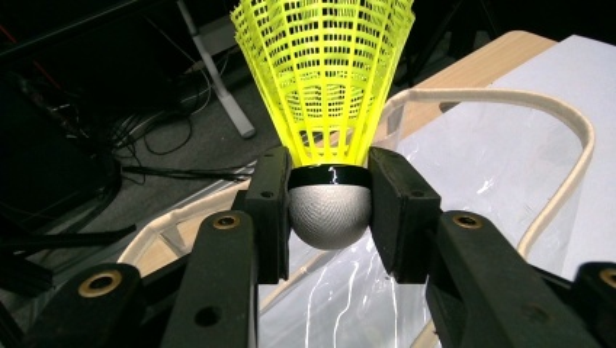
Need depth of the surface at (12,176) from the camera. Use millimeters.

Roughly 1238 millimeters.

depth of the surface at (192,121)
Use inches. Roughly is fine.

Roughly 66 inches.

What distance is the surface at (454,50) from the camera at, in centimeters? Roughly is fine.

Roughly 159 centimeters.

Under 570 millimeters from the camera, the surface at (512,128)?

Yep.

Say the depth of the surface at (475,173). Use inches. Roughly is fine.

Roughly 16 inches.

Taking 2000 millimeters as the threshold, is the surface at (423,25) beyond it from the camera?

Nope.

